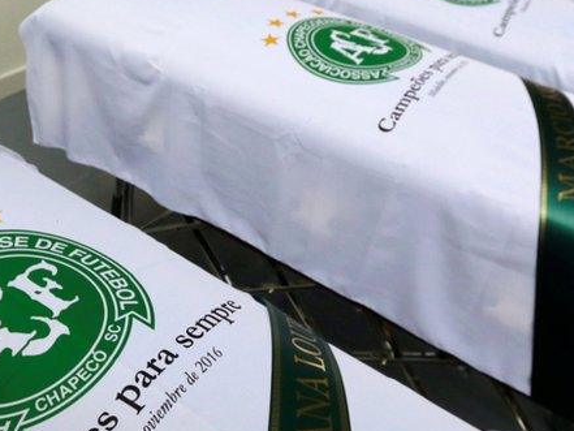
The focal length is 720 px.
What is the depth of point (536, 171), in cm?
134.7
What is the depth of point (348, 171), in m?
1.41
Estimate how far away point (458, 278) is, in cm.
138.2
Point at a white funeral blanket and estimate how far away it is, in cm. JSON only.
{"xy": [437, 190], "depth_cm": 134.0}
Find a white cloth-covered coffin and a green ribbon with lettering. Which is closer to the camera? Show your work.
White cloth-covered coffin: pixel (519, 31), depth ≈ 189.0 cm
Green ribbon with lettering: pixel (562, 254), depth ≈ 126.5 cm
Comparison: 126.5 < 189.0
Closer to the camera: green ribbon with lettering
